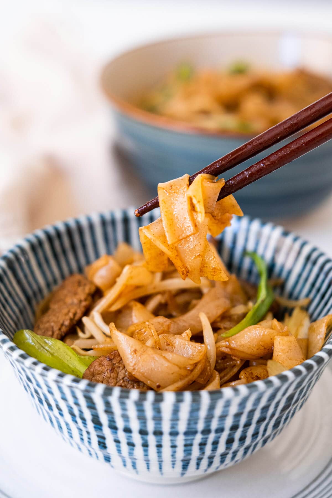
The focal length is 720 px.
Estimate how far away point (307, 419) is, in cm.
31.9
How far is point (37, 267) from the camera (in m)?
0.353
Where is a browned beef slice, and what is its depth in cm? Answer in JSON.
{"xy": [112, 372], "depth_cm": 28.3}
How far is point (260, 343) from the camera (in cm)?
29.6
